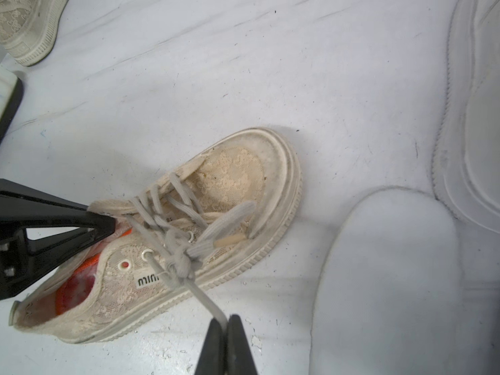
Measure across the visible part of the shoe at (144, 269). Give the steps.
Physical size ≈ 22.7 cm
Endpoints: (20, 330), (300, 193)
Size in pixels = √((300 - 20)² + (330 - 193)²) = 312 px
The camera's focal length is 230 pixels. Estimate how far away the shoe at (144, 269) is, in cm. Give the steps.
Distance = focal length · physical size / size in pixels = 230 · 22.7 / 312 = 16.7 cm
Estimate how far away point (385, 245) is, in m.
0.174
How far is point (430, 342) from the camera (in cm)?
15.1
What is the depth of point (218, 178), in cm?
20.5
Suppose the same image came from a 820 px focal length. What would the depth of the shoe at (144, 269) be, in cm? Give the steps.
Distance = focal length · physical size / size in pixels = 820 · 22.7 / 312 = 59.7 cm
